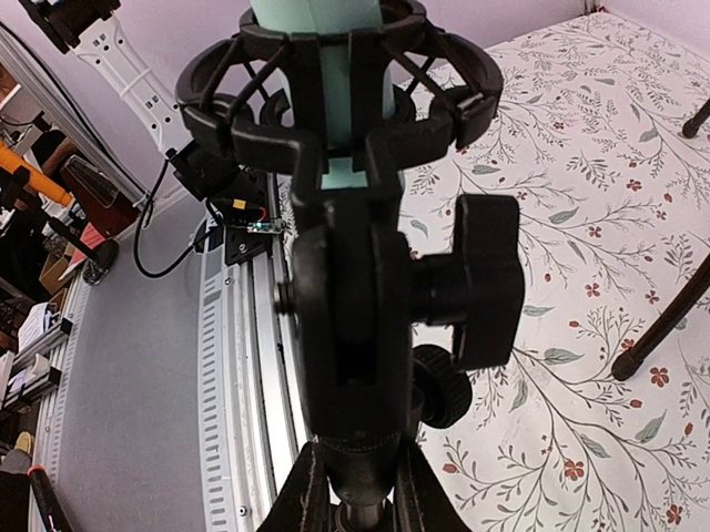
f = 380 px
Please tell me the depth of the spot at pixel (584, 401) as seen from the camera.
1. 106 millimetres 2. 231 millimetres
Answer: 2
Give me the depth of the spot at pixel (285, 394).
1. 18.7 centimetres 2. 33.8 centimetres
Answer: 2
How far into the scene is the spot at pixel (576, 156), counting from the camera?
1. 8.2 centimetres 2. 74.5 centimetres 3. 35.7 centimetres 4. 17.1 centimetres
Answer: 3
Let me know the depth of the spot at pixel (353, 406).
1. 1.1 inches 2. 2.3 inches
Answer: 2
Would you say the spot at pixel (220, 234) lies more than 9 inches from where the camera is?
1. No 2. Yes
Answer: 2
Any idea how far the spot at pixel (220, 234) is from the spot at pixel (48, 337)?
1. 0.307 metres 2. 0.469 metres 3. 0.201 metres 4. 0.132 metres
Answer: 2
